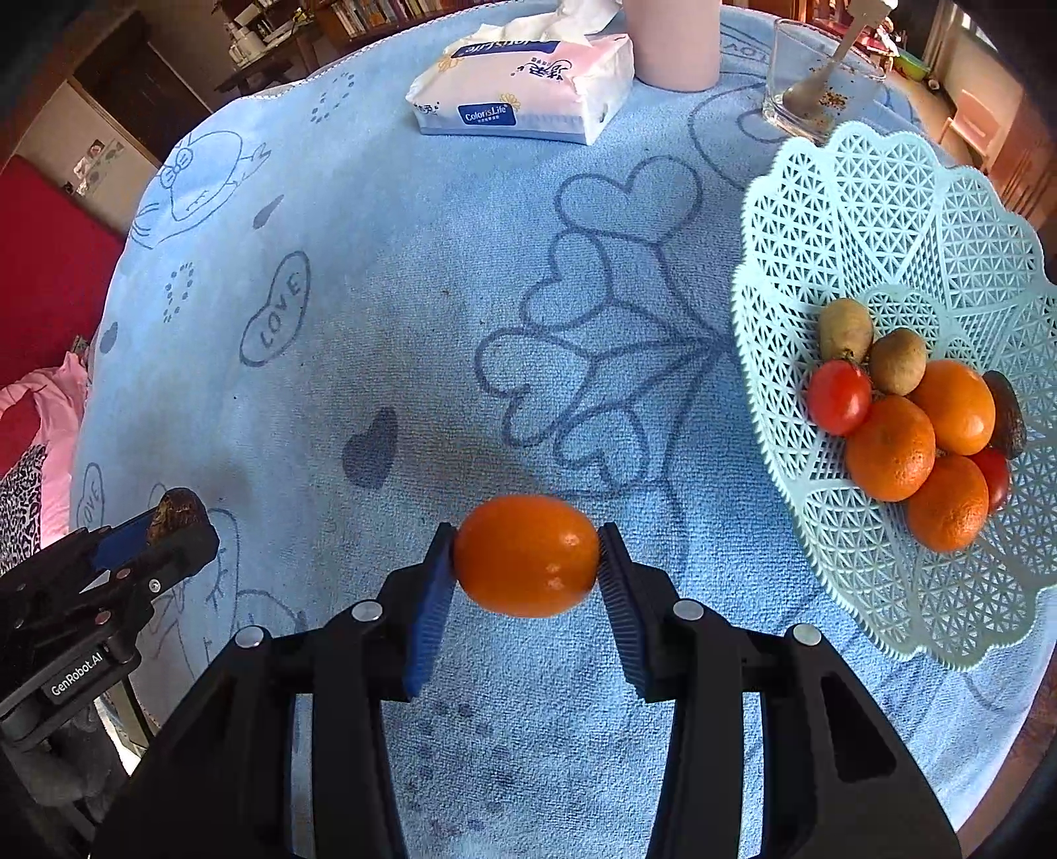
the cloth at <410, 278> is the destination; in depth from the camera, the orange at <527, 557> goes farther
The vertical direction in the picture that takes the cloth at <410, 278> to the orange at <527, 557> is down.
